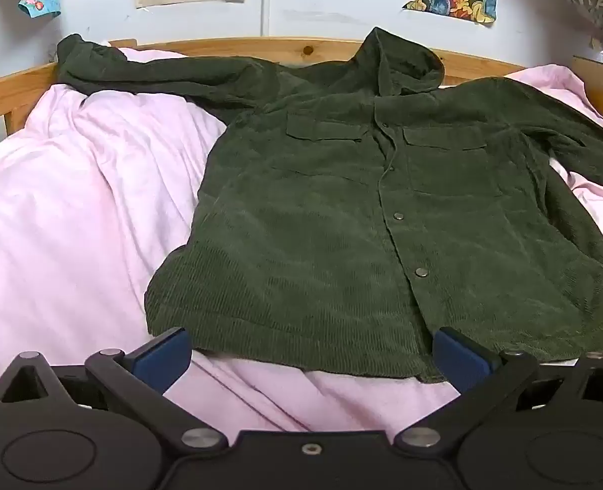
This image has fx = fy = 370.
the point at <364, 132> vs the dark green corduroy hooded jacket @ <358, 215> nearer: The dark green corduroy hooded jacket @ <358, 215>.
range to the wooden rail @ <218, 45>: 0.69 m.
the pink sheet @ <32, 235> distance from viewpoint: 0.27 m.
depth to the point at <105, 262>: 0.31 m.
